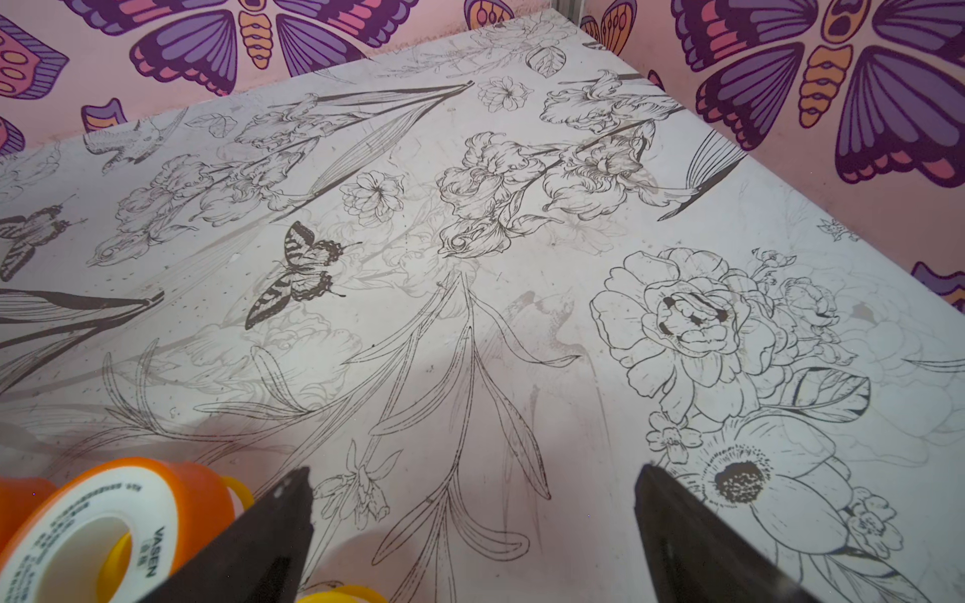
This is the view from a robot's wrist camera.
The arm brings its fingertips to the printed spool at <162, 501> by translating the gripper 12.0 centimeters to the left, 3.6 centimeters down and 2.0 centimeters forward.
